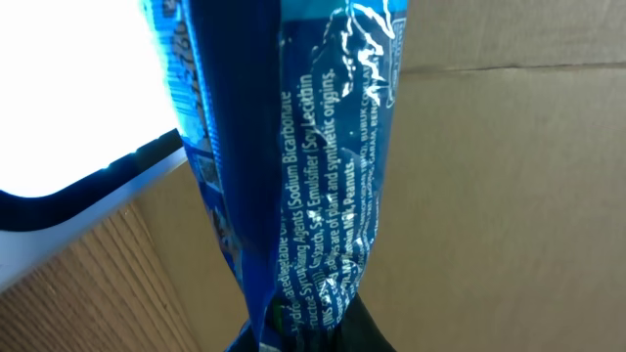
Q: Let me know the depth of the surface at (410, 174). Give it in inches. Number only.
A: 9.3
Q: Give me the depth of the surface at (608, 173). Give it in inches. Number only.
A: 9.6
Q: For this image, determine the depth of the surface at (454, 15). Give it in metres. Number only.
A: 0.178
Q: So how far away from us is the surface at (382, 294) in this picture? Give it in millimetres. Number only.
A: 309
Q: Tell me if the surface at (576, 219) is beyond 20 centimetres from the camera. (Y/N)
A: Y.
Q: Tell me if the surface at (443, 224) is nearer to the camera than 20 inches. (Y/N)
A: Y.
